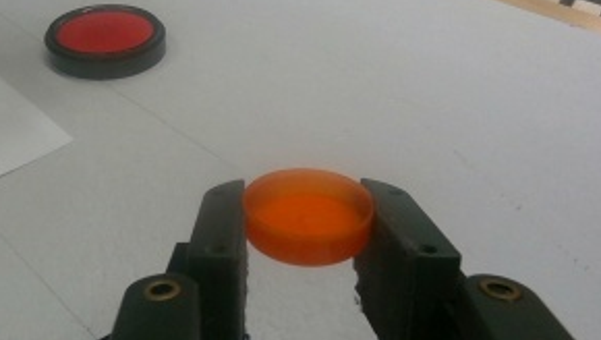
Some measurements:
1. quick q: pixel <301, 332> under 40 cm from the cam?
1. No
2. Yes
2
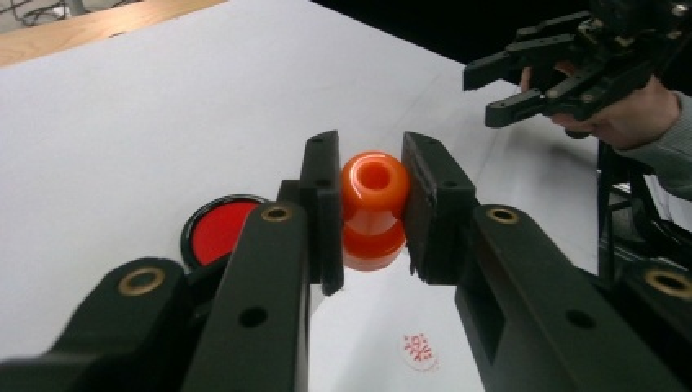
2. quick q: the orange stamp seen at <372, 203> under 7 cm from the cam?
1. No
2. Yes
1
